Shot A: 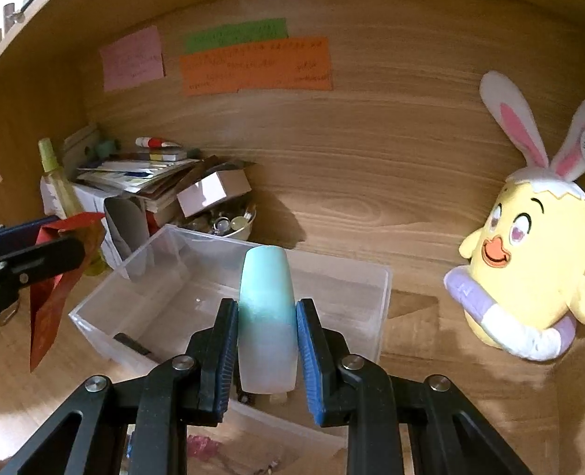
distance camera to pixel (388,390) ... 0.067m.
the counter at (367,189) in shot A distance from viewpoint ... 0.345m.
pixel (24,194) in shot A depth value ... 0.327m.
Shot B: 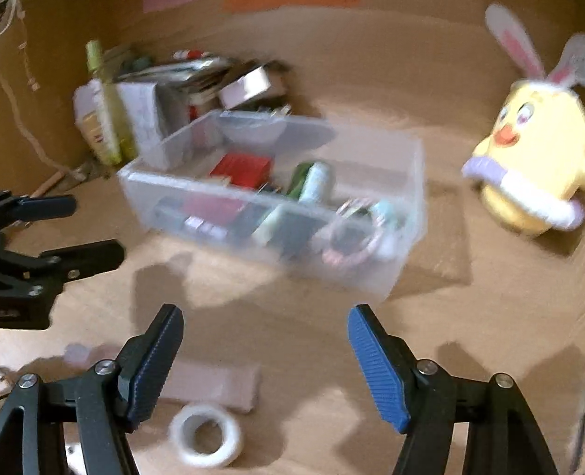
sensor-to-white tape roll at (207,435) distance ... 0.140m.
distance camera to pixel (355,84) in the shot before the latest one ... 0.279m.
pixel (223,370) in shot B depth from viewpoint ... 0.169m.
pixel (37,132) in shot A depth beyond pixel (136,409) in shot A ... 0.267m.
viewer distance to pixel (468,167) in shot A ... 0.282m.
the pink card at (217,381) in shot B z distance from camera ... 0.161m.
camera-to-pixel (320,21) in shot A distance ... 0.247m.
